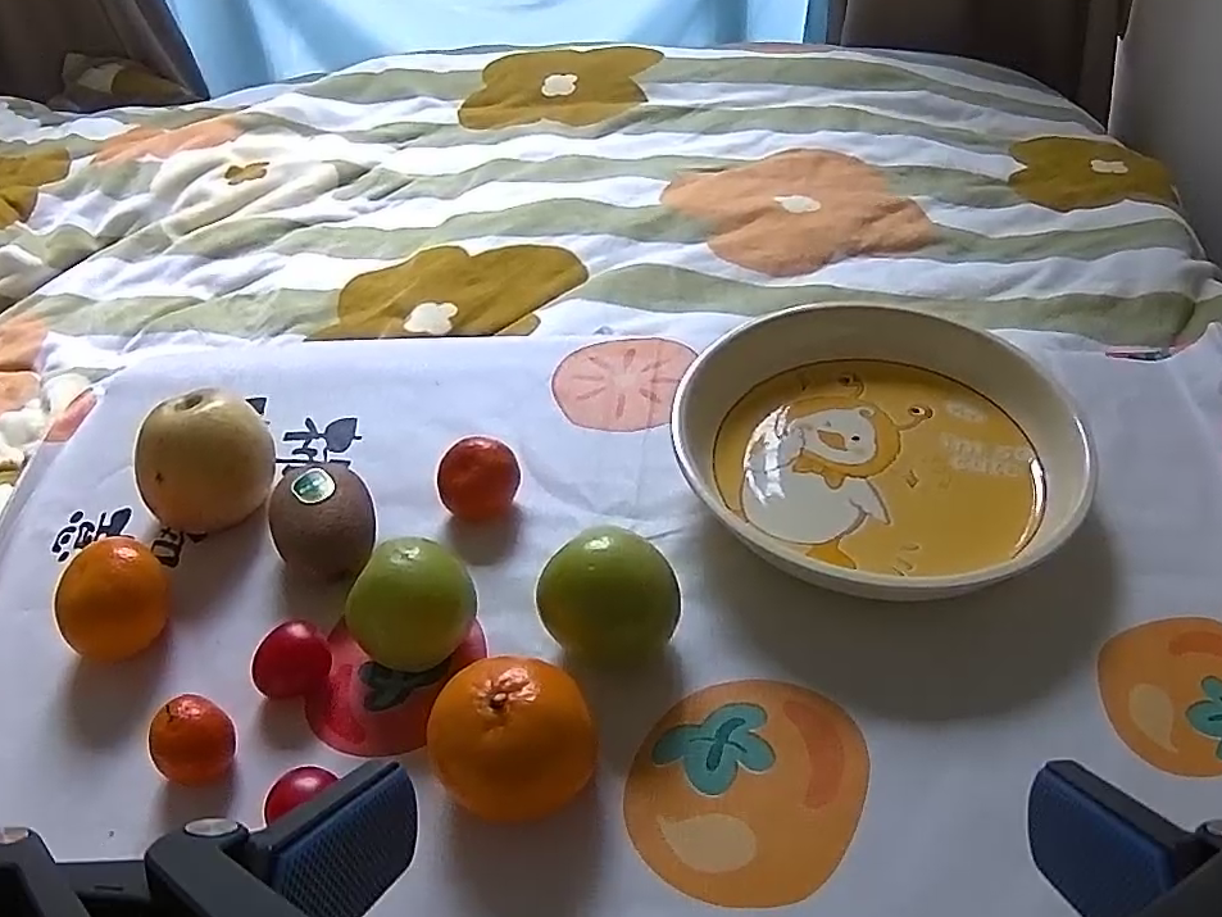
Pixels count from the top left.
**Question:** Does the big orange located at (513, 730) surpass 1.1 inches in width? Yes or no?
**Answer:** yes

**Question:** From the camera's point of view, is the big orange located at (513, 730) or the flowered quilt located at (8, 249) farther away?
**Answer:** flowered quilt

